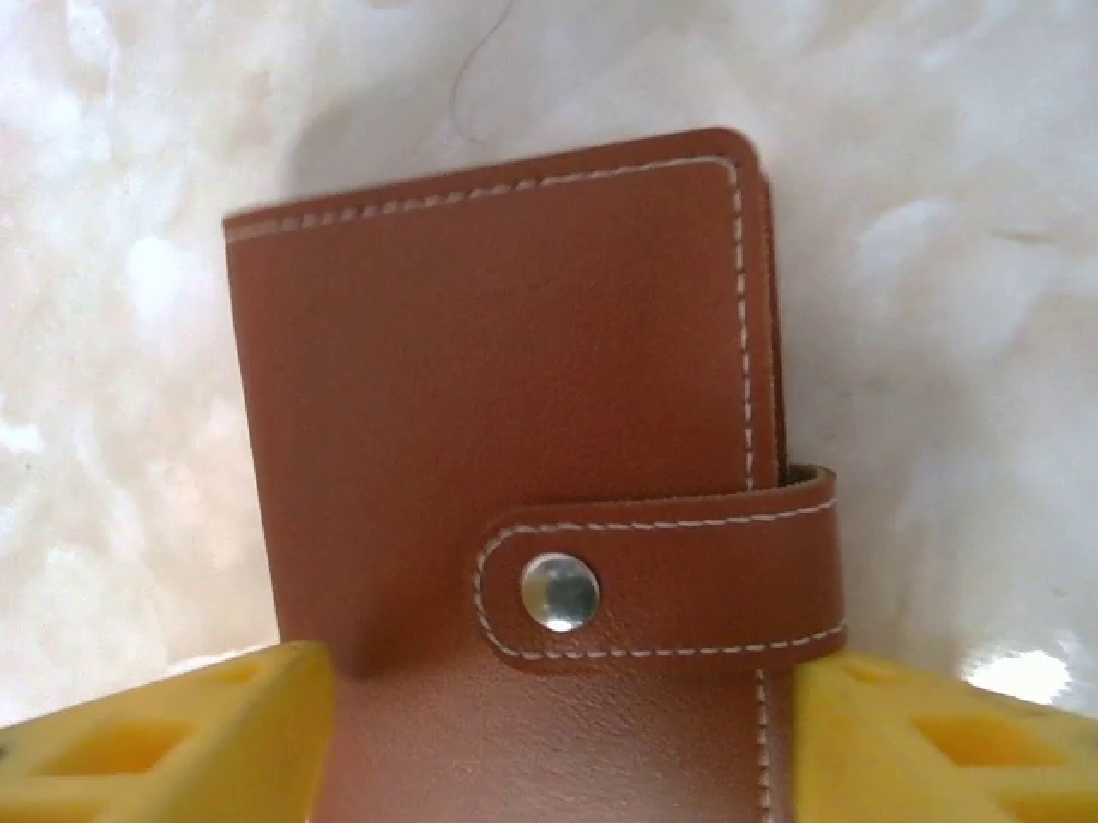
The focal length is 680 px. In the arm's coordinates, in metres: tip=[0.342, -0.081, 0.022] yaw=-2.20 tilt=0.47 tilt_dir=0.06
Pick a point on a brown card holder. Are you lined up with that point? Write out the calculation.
Brown card holder: at (512, 369)
Spot straight below the gripper: (553, 673)
Error right in the image ≈ -0.003 m
Error up in the image ≈ 0.042 m
Image right, in the arm's axes = (cos(yaw), sin(yaw)) = (cos(-2.20), sin(-2.20)) = (-0.589, -0.808)
Image up, in the arm's axes = (-sin(yaw), cos(yaw)) = (0.808, -0.589)
Move = error right · image right + error up · image up = -0.003 · (-0.589, -0.808) + 0.042 · (0.808, -0.589) = (0.036, -0.022) m
Goal = tip + move = (0.342, -0.081) + (0.036, -0.022) = (0.378, -0.103) m
Distance to move = √(0.036² + (-0.022)²) = 0.042 m
Lined up (within 0.02 m)? 0.042 ≥ 0.02, so no
